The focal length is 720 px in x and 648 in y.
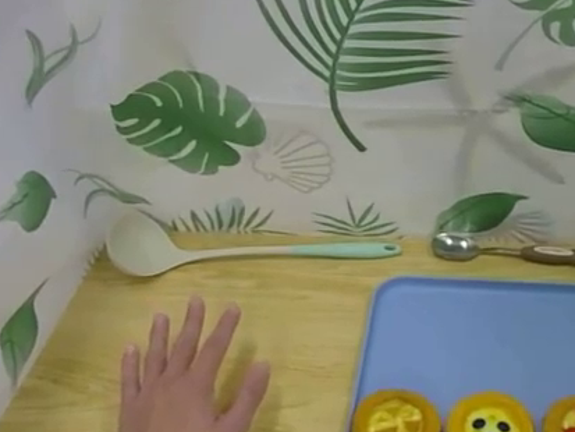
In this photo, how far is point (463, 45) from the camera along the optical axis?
575mm

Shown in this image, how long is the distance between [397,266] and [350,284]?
5.5 cm

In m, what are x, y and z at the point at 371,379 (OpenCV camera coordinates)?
(0.078, 0.164, 0.661)

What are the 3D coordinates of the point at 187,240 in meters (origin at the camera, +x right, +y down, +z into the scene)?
(-0.109, 0.030, 0.860)

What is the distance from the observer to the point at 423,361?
0.66 metres

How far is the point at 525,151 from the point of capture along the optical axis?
0.65 meters

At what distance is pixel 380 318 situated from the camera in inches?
27.99

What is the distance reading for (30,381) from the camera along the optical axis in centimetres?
74.8

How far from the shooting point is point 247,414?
60.5 centimetres

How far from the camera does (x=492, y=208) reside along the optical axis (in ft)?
2.39

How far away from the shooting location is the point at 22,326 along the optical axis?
735 mm

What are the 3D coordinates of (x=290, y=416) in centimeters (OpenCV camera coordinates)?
(0.6, 19.8, 66.9)

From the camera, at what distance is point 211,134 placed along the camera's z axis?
731 mm

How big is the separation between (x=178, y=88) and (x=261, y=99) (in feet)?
0.25
